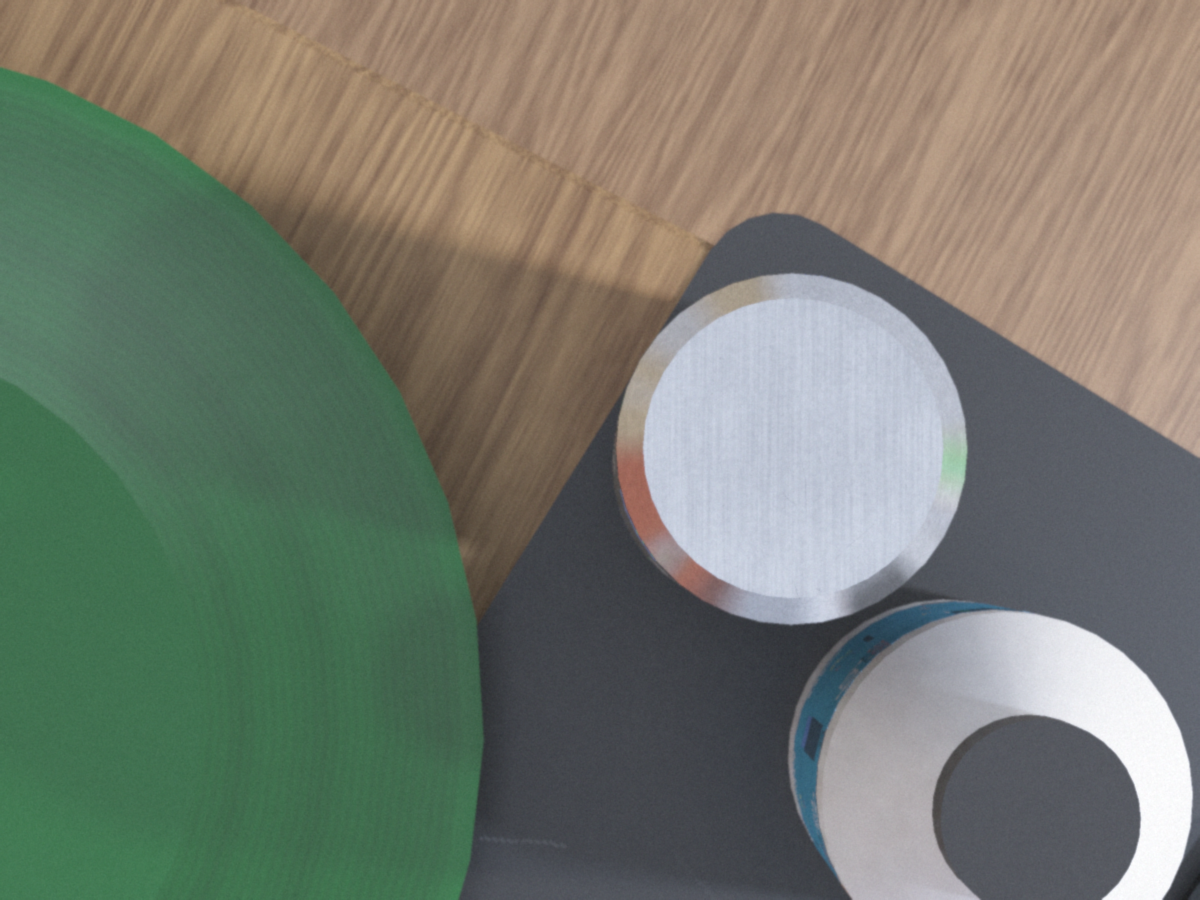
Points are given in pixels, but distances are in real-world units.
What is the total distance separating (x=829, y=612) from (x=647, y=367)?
4.6 centimetres

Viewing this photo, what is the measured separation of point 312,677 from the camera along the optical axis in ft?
2.003

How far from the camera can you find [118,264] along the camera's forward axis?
0.610m

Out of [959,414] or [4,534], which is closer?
[959,414]

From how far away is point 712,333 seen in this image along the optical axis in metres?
0.488

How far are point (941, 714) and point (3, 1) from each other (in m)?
0.240

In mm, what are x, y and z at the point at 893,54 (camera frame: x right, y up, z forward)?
(111, 150, 1235)

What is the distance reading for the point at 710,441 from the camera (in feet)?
1.600

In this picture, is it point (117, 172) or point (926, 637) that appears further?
point (117, 172)

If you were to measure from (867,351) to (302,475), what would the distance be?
0.509 feet

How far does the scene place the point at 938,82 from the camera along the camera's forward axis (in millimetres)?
1235

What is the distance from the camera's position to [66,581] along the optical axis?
618 mm

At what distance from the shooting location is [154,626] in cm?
61.8

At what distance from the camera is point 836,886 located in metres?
0.620

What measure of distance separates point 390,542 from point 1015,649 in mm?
136

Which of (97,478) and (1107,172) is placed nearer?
(97,478)

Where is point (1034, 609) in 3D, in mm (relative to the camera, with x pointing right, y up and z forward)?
(83, -30, 621)
